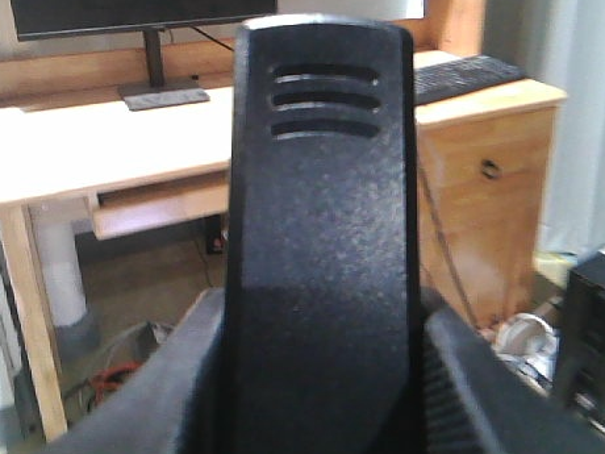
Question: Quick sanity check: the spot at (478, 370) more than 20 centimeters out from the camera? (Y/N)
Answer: N

